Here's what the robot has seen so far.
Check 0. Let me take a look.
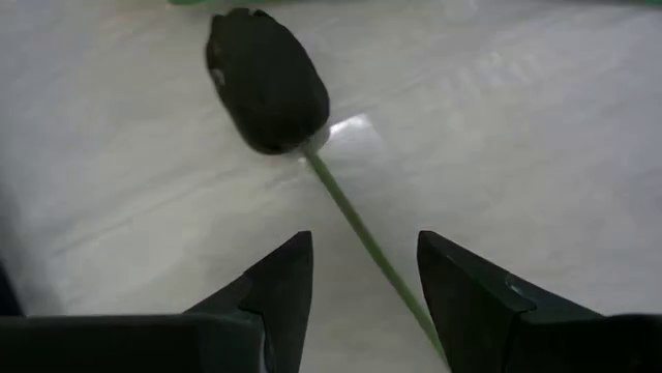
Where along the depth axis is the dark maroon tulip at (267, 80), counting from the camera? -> It's 13.1 cm away.
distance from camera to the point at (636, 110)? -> Around 15.4 cm.
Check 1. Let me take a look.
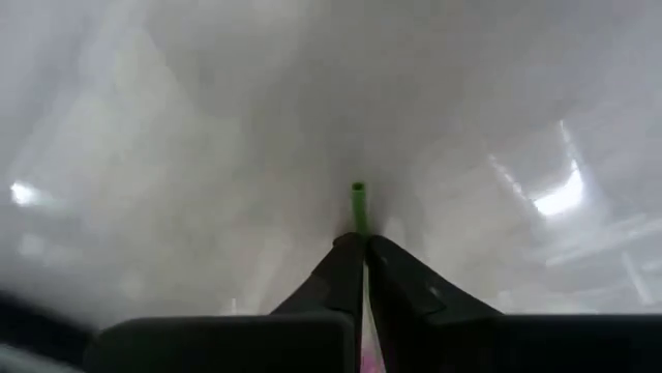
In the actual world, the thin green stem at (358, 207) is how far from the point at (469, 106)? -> My estimate is 4.5 cm.
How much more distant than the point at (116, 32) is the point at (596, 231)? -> My estimate is 3.8 cm.
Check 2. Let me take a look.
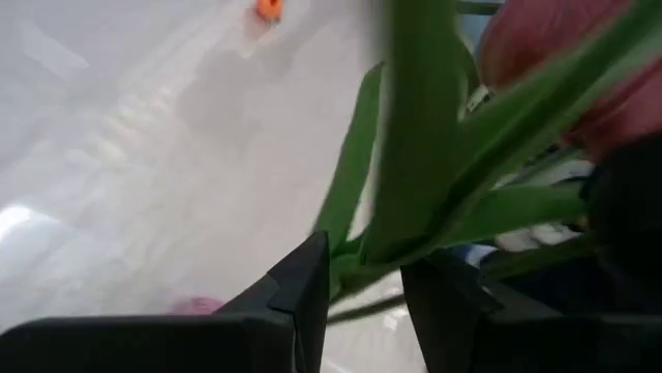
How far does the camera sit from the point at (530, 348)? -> Roughly 4.6 cm.
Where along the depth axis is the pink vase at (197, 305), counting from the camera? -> Roughly 29.4 cm from the viewpoint.
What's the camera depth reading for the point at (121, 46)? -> It's roughly 31.9 cm from the lens.
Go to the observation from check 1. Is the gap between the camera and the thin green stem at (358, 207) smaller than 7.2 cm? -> no
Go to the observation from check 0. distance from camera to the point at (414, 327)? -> About 15.1 cm.
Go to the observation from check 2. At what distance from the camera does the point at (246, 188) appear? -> 36.5 cm, roughly.
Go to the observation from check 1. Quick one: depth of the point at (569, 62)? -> It's about 8.3 cm away.
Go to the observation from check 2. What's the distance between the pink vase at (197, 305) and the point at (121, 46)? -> Roughly 25.5 cm in a straight line.
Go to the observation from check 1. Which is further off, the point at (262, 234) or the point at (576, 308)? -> My answer is the point at (576, 308).
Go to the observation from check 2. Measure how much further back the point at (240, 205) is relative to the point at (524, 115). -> I'd say 27.3 cm.
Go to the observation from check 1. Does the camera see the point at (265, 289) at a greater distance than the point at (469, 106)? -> yes
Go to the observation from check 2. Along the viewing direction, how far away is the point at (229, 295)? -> Estimated at 31.6 cm.
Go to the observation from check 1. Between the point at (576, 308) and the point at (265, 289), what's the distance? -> About 13.8 cm apart.
